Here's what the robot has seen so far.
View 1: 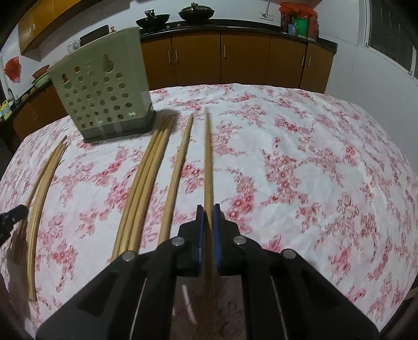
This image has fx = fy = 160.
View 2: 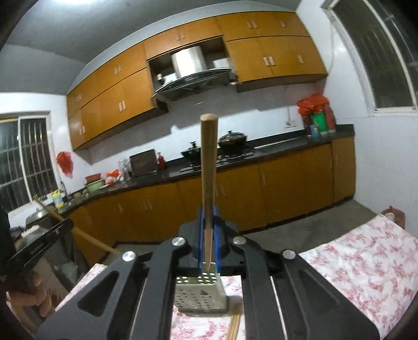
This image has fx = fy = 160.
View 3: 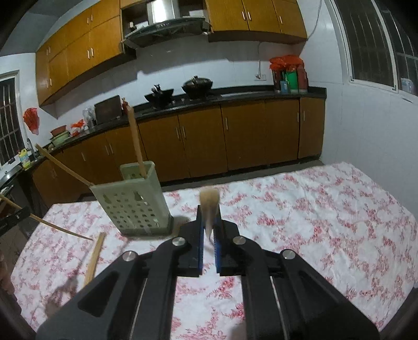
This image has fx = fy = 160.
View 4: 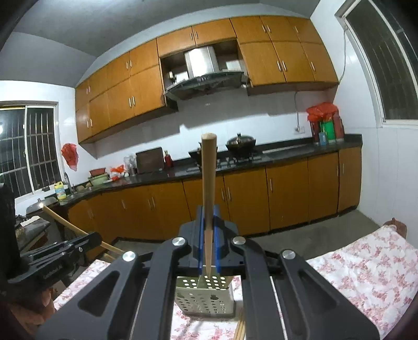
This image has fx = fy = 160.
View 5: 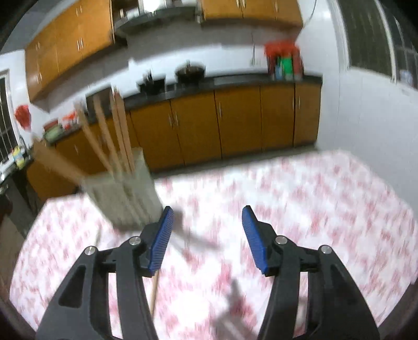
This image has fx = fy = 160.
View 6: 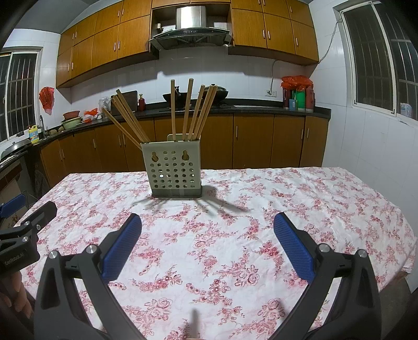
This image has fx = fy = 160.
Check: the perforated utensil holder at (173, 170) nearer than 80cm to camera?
Yes
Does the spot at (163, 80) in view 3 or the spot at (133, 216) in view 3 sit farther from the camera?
The spot at (163, 80) in view 3
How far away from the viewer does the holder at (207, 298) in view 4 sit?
About 23.8cm
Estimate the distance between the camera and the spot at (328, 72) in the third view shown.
About 105.2cm
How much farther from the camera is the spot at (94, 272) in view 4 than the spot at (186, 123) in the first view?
20.7cm
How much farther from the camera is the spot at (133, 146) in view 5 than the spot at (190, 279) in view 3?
120.2cm
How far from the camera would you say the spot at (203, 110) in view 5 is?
About 131.6cm
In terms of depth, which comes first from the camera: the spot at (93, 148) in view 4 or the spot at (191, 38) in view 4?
The spot at (191, 38) in view 4
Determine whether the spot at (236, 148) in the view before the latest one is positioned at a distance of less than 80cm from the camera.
No
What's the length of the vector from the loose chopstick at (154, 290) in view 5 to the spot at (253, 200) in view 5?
About 26.4cm
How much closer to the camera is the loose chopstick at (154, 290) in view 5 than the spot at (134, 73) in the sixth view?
150.5cm
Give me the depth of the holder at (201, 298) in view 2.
About 25.5cm
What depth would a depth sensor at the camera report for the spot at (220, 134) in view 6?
About 151.0cm
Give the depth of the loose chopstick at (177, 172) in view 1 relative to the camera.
About 15.8cm
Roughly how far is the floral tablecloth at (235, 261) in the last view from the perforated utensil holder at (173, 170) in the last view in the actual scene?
About 23.5cm
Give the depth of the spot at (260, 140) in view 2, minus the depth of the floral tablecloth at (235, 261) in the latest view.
161.6cm
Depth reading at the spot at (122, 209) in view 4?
About 166.7cm
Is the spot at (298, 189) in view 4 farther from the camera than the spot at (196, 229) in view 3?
Yes
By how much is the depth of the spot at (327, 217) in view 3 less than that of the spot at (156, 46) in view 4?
115.1cm
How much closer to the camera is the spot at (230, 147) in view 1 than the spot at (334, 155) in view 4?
100.3cm
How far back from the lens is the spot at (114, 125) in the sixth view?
About 143.3cm
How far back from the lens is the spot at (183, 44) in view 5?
About 138.7cm
